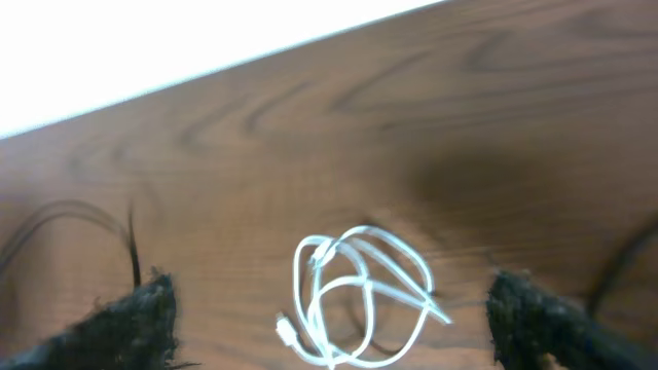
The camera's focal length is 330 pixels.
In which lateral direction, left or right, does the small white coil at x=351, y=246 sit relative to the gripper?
Hmm, right.
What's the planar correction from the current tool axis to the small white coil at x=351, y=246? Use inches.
Shift 0.8 inches to the right and 3.8 inches down.
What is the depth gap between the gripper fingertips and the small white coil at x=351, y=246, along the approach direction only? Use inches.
The small white coil at x=351, y=246 is 6.5 inches ahead.
